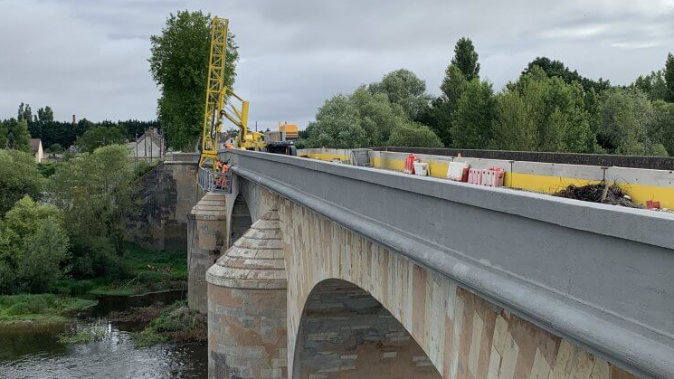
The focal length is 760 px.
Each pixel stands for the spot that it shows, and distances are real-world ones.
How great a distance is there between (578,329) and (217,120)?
38521 mm

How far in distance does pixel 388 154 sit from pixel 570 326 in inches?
640

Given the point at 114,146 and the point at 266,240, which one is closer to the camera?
the point at 266,240

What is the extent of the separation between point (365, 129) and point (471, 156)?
3302cm

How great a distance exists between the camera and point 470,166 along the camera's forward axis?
11.5 meters

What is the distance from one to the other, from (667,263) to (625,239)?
257mm

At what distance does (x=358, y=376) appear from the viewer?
13866 millimetres

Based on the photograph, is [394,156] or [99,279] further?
[99,279]

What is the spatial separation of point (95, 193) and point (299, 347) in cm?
3415

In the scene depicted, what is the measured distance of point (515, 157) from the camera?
43.5ft

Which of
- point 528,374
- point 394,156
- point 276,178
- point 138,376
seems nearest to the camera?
point 528,374

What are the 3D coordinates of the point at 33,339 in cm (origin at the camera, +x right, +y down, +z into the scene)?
(-1201, 594, 2993)

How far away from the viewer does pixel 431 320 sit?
232 inches

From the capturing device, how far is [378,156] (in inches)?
810

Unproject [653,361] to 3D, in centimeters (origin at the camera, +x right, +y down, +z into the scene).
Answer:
(127, 69, 303)

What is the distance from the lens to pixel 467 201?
4.93m

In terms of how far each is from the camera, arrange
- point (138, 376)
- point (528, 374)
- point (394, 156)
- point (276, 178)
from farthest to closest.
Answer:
point (138, 376), point (394, 156), point (276, 178), point (528, 374)

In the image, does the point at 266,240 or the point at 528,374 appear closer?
the point at 528,374

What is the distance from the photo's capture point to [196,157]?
48.5m

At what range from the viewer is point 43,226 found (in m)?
37.7

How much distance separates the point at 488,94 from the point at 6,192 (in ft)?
93.0

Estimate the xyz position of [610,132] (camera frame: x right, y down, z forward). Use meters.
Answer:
(16.06, -3.35, 44.32)

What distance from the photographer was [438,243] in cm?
558
